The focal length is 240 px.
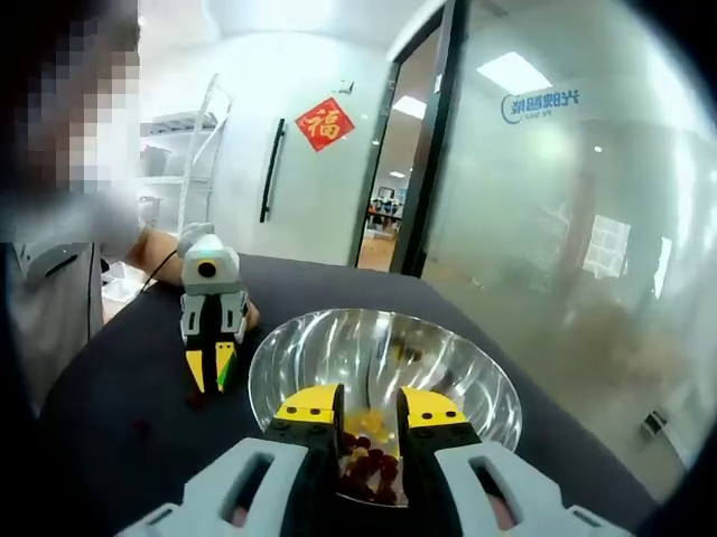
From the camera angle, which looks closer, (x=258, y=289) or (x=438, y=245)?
(x=258, y=289)

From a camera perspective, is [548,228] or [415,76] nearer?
[548,228]

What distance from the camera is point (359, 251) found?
5.926 ft

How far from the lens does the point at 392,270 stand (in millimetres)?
919

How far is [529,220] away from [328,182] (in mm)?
1500

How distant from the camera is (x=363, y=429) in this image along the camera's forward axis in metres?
0.19

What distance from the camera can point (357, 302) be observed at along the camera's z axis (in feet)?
1.61

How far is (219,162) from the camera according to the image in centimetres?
150.1

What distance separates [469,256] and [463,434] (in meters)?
0.57

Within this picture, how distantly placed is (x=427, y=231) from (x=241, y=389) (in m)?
0.74

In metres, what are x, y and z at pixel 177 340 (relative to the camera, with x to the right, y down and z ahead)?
(-0.254, 0.087, 0.227)

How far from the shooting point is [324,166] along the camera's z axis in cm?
159.2

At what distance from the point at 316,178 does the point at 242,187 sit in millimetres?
611

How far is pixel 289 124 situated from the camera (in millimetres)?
1466

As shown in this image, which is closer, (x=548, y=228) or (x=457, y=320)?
(x=548, y=228)

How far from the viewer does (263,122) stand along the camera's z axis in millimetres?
1439

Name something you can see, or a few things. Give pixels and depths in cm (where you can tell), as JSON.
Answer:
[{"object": "steel bowl", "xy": [471, 369], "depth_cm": 19.2}, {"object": "dark worktop", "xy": [123, 424]}]

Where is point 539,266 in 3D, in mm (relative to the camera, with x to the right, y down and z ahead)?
(323, -15, 370)
